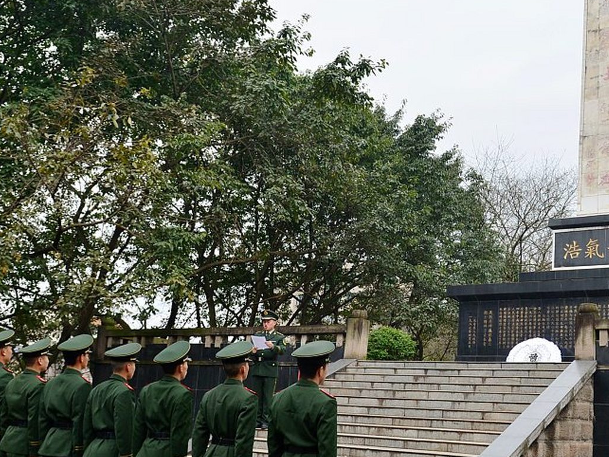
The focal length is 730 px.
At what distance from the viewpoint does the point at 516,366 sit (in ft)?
37.2

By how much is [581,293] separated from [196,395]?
7.88 m

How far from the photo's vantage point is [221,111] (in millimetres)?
17199

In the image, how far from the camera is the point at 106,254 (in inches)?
558

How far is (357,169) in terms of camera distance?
18555 mm

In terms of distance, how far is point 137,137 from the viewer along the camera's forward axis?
15712 millimetres

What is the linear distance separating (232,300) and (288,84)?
6.06 metres

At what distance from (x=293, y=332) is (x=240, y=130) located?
20.5ft

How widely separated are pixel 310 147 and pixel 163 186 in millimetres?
4788

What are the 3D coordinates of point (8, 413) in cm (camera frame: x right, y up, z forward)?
(-263, -167, 688)

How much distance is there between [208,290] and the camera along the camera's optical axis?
61.3 feet

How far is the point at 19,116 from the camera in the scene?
13722 mm

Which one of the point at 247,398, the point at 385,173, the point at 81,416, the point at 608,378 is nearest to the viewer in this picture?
the point at 247,398

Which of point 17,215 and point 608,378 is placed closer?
point 608,378

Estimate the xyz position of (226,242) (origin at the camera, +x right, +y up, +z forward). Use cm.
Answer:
(-191, -38, 1864)

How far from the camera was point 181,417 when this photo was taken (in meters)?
5.53

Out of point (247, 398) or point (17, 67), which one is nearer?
point (247, 398)

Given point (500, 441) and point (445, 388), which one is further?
point (445, 388)

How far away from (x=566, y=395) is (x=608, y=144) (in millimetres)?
8687

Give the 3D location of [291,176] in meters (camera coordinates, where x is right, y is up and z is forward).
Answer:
(-0.27, 1.25, 17.86)

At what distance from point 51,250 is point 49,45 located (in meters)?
5.09

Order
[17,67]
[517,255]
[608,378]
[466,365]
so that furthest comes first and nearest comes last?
[517,255], [17,67], [466,365], [608,378]

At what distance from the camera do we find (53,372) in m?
24.0
